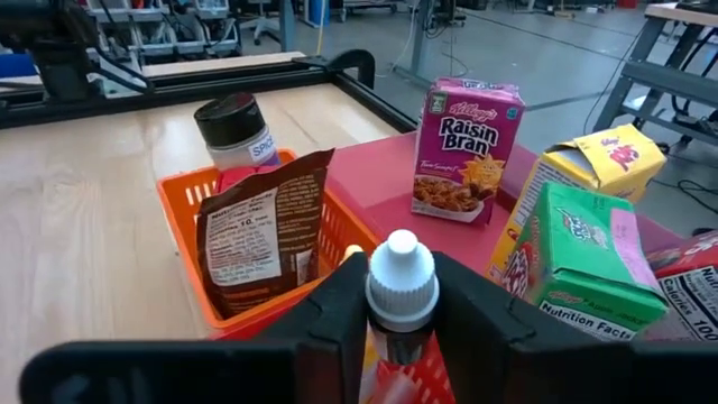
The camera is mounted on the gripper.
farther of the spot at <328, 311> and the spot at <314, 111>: the spot at <314, 111>
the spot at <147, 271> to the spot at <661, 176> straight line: 268.6 centimetres
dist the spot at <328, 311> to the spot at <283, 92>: 55.4 centimetres
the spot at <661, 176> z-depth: 211.9 centimetres
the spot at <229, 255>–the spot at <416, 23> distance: 311.1 centimetres
